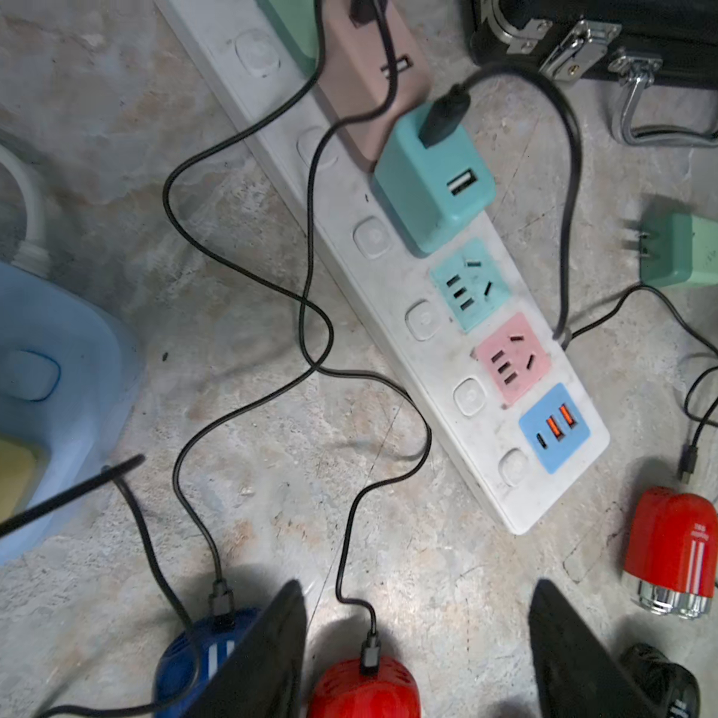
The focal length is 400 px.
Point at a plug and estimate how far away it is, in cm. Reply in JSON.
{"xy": [435, 185], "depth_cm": 14.4}
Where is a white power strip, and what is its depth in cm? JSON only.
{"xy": [224, 31], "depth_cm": 16.6}
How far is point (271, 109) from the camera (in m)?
0.170
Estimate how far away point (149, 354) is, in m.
0.181
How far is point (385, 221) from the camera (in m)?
0.185
